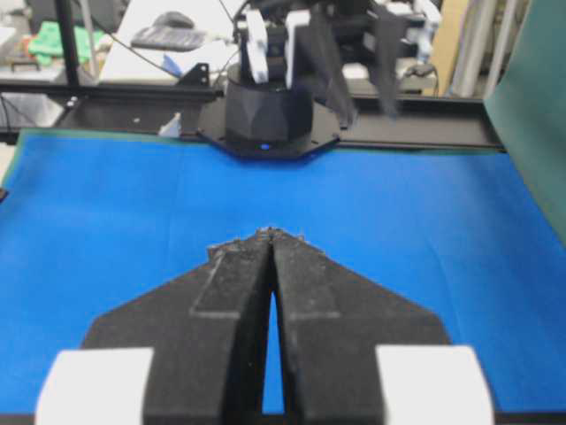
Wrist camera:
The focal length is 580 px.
The black rail seen at (424, 133) has a depth from the camera of 35.8 in.
The keyboard seen at (170, 36) is at a depth of 53.5 in.
In camera coordinates, pixel (302, 133) has a depth of 32.3 in.
